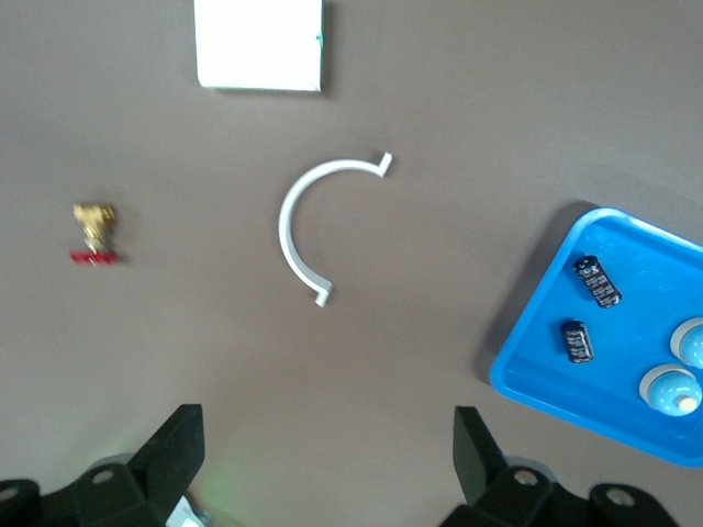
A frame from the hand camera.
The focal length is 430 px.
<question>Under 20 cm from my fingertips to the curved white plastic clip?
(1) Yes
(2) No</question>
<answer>(2) No</answer>
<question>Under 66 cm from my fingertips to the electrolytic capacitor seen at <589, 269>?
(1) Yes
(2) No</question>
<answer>(1) Yes</answer>
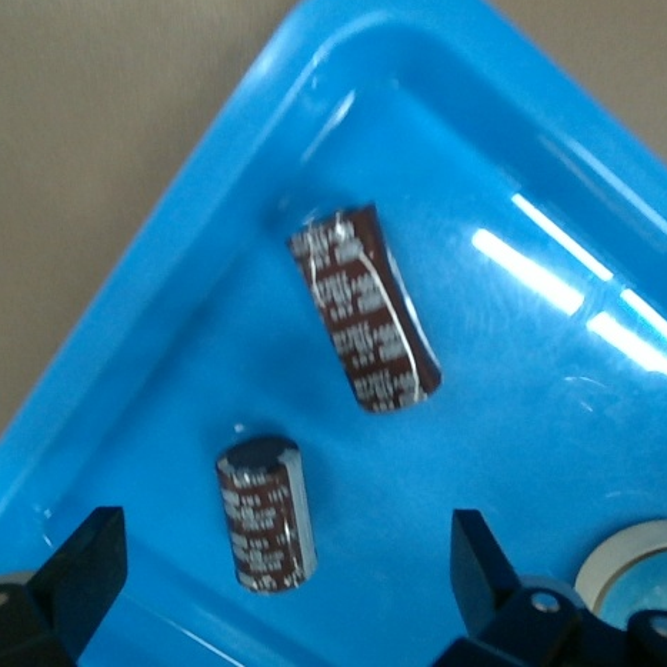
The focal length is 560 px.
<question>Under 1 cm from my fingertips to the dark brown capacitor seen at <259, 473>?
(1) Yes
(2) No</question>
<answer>(2) No</answer>
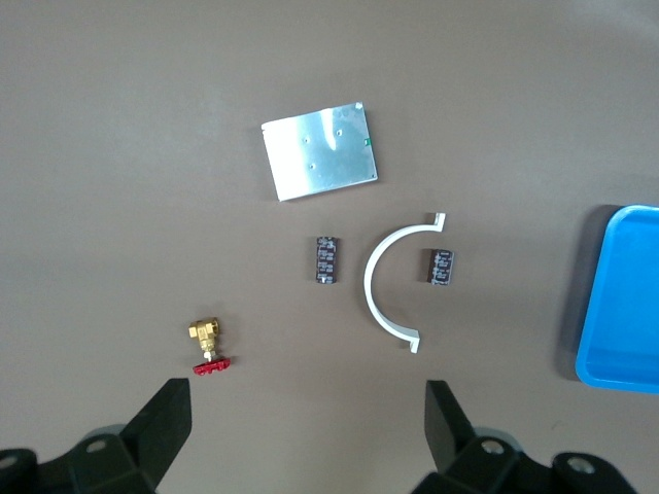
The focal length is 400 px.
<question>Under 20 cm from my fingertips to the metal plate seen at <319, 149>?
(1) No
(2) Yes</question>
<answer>(1) No</answer>
